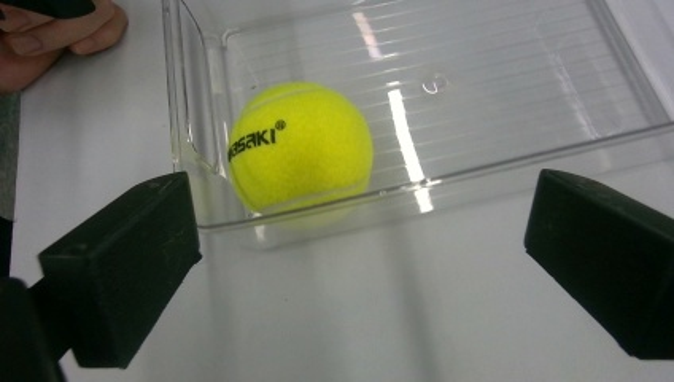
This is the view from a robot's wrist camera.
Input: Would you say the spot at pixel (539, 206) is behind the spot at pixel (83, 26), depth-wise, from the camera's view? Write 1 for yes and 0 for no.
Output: 0
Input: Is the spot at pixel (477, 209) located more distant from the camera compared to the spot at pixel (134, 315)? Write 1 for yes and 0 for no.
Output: 1
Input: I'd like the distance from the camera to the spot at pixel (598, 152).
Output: 19 cm
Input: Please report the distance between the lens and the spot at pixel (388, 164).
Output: 20 cm
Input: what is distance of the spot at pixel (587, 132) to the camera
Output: 20 cm
